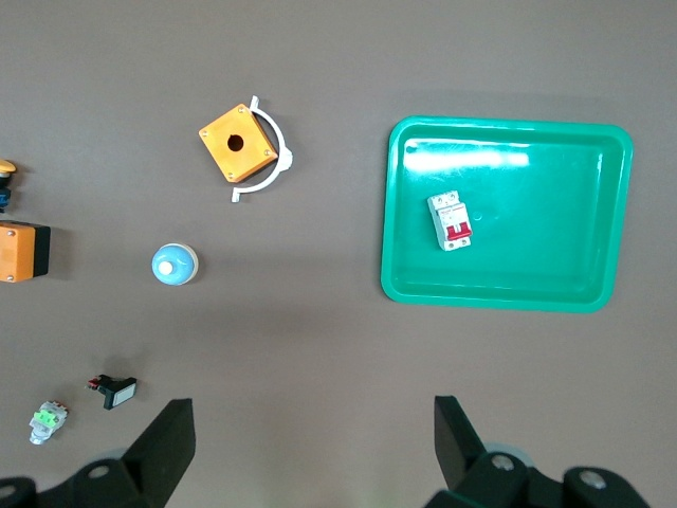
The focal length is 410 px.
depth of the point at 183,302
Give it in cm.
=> 63.8 cm
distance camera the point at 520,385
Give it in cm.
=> 63.4 cm
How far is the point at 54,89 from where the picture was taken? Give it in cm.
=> 59.9 cm
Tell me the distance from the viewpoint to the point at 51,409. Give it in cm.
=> 64.8 cm
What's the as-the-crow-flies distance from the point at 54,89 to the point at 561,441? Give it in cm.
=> 94.6 cm
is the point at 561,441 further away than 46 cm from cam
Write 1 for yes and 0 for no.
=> 1
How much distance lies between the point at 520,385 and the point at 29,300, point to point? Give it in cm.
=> 79.1 cm
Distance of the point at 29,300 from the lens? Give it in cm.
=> 64.9 cm
